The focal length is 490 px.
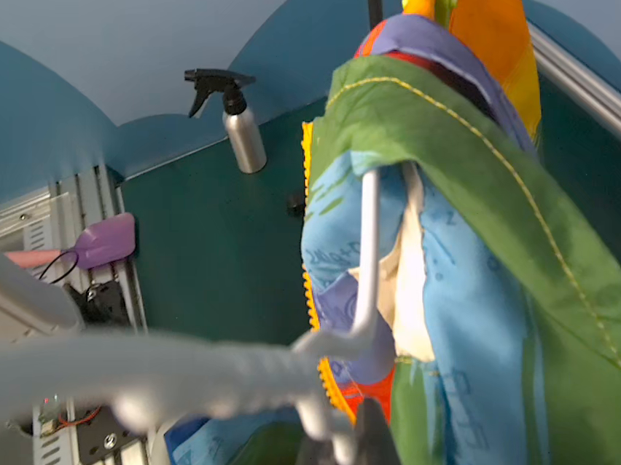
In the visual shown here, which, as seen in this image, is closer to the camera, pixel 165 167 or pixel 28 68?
pixel 28 68

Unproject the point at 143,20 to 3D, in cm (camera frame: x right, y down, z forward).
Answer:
(-23.3, -28.1, 66.9)

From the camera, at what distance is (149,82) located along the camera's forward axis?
739 millimetres

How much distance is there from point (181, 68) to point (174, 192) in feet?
0.599

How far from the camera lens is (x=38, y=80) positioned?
0.682 meters

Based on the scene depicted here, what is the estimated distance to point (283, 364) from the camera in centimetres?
9.3

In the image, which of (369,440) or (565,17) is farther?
(565,17)

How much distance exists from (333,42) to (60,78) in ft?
1.384

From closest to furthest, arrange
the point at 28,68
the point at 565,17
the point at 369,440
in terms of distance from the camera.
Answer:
the point at 369,440 < the point at 28,68 < the point at 565,17

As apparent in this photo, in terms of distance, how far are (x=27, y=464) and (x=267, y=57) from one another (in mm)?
591

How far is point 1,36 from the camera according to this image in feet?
2.048

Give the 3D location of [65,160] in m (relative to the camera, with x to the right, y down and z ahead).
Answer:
(-0.387, -0.112, 0.789)

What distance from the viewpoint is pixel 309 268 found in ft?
0.444

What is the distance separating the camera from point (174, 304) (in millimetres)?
689

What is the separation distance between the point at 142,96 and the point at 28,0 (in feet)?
0.632

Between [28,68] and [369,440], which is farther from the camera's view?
[28,68]

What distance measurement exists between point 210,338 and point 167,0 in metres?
0.432

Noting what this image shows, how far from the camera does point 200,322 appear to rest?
0.670 metres

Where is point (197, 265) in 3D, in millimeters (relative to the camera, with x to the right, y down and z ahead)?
(-157, 38, 717)

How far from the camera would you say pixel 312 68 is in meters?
0.827

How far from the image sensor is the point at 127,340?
0.273 ft

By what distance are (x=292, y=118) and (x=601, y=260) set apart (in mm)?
778

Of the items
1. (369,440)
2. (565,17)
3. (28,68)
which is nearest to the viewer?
(369,440)
